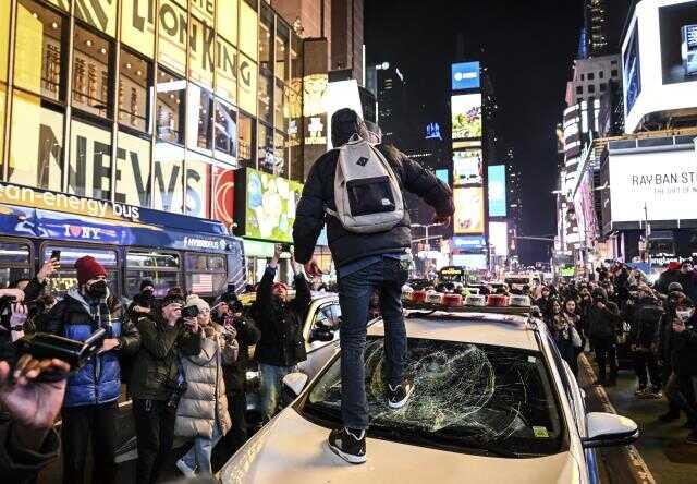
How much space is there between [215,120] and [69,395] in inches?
832

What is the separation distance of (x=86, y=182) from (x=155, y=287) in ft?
29.1

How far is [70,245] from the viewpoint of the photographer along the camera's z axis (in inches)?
337

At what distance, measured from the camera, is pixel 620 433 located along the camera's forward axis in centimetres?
299

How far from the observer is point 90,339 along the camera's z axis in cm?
144

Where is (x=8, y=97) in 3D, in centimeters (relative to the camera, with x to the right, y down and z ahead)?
(-936, -397, 1470)

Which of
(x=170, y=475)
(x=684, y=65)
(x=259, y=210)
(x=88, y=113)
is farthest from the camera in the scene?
(x=684, y=65)

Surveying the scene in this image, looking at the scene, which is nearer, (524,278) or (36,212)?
(36,212)

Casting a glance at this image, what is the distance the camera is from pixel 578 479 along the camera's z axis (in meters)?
2.49

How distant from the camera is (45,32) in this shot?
16281 millimetres

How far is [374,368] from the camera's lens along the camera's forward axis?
3719 mm

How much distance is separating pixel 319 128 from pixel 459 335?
99.9ft

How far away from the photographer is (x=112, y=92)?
18391 mm

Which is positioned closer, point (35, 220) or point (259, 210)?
point (35, 220)

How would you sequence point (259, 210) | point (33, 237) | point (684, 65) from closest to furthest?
point (33, 237)
point (259, 210)
point (684, 65)

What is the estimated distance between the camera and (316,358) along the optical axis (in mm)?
6832

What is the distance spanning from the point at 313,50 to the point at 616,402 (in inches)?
1155

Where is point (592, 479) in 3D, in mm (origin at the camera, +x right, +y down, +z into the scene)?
(1462, 1416, 3195)

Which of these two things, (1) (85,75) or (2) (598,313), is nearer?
(2) (598,313)

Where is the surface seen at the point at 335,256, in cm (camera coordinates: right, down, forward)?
(-7, 8, 289)

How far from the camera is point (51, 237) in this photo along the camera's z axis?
823cm

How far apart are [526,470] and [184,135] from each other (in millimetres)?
21606

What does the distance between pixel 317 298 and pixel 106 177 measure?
13.3 m
